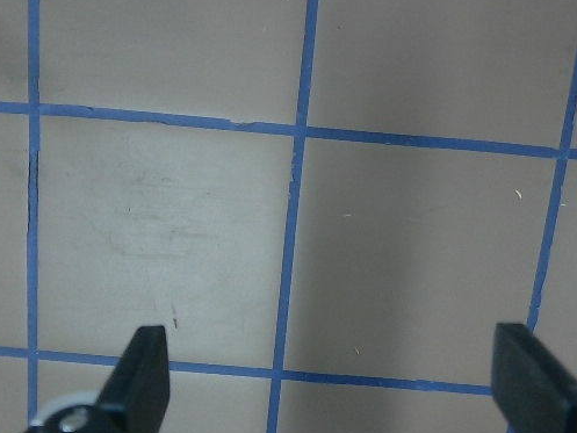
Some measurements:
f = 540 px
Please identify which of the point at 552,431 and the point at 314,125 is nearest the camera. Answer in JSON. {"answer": "point at 552,431"}
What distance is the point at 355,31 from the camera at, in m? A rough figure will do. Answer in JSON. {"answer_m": 0.47}
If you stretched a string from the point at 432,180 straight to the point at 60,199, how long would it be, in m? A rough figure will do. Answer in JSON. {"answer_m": 0.34}
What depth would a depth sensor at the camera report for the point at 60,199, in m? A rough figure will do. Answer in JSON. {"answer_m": 0.50}
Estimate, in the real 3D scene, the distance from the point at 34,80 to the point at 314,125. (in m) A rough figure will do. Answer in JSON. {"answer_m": 0.25}
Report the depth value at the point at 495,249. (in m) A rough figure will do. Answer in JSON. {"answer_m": 0.51}
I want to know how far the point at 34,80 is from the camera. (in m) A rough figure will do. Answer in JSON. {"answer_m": 0.48}
